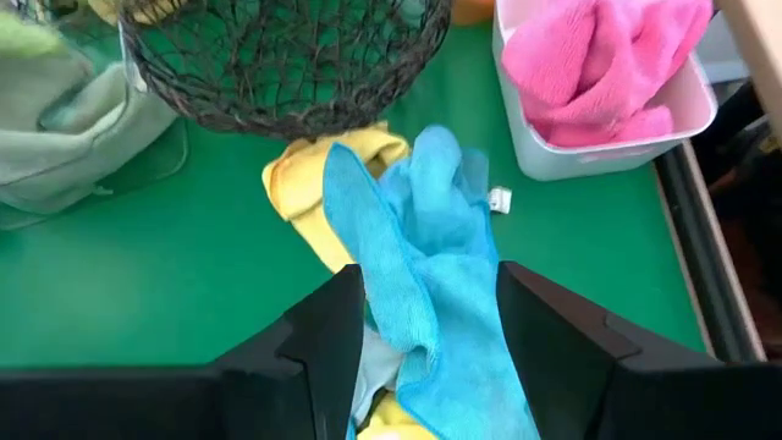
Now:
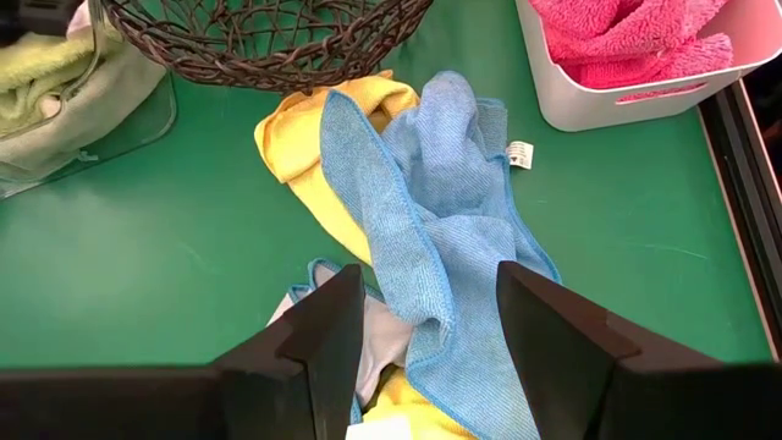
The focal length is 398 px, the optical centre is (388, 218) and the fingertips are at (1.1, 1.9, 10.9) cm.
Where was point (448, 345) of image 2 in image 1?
[434, 371]
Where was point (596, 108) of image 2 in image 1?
[564, 163]
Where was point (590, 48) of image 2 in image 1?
[557, 116]
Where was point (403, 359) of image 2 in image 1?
[394, 384]
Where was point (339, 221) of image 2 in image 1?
[337, 257]
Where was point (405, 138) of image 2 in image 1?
[398, 185]
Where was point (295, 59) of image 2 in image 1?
[305, 117]
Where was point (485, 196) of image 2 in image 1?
[469, 237]
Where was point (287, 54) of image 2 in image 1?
[299, 113]
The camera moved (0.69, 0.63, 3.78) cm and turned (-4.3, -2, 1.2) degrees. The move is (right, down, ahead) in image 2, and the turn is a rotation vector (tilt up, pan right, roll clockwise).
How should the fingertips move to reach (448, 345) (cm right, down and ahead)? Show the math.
Same point in image 1: (434, 371)
Lens distortion: small
With the camera's turn undone = (434, 371) rotated by (4.3, 2, -1.2) degrees = (450, 337)
Disparity in y = 337 - 345 = -8 px, too small to triangulate
Depth ≈ 25.1 cm
Right of the camera = (x - centre x) * depth / focal length = (448 - 388) * 25.1 / 398 = 3.8 cm
Down from the camera = (y - centre y) * depth / focal length = (345 - 218) * 25.1 / 398 = 8.0 cm
Offset = (right, down, depth) - fingertips = (3.8, 8.0, 25.1) - (1.1, 1.9, 10.9) = (2.7, 6.1, 14.2) cm
Between the fingers? no
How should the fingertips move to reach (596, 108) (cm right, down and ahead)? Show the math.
Same point in image 1: (564, 163)
Lens distortion: small, but the point shifts too little to triangulate reliably
Depth ≈ 28.9 cm
Right of the camera ≈ 15.3 cm
Down from the camera ≈ -8.1 cm
Offset = (right, down, depth) - fingertips = (15.3, -8.1, 28.9) - (1.1, 1.9, 10.9) = (14.2, -10.0, 18.0) cm
Between the fingers? no
